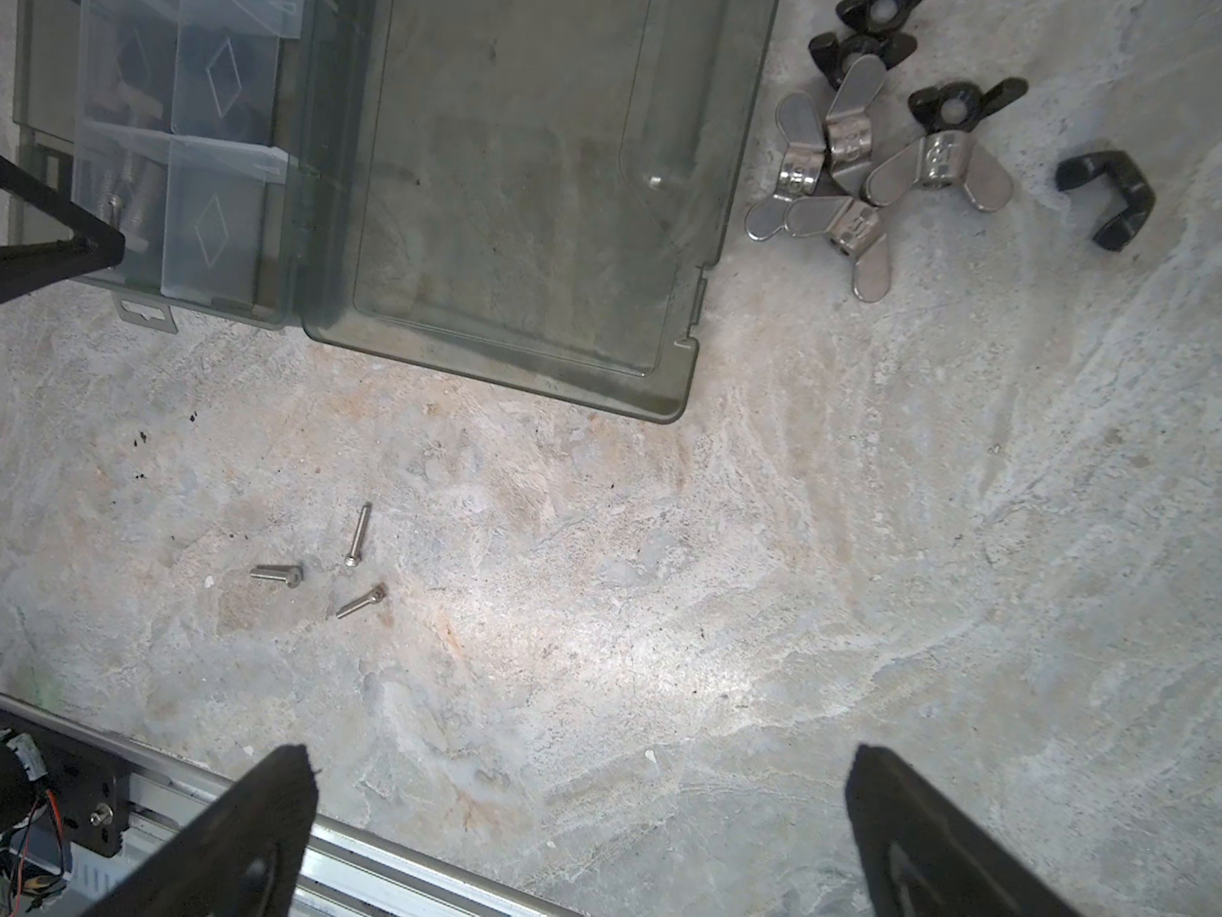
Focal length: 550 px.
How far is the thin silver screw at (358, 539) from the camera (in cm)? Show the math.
Real size: about 3.7 cm
Endpoints: (350, 566), (370, 504)
Size in pixels = sqrt((370 - 350)^2 + (566 - 504)^2) = 65 px
Depth = focal length * real size / size in pixels = 550 * 3.7 / 65 = 31.3 cm
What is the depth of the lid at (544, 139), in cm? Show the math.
Real size: about 21.8 cm
Endpoints: (305, 85), (735, 183)
Size in pixels = sqrt((735 - 305)^2 + (183 - 85)^2) = 441 px
Depth = focal length * real size / size in pixels = 550 * 21.8 / 441 = 27.2 cm
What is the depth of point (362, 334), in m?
0.322
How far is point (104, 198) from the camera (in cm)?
32.3
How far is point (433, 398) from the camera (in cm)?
31.4
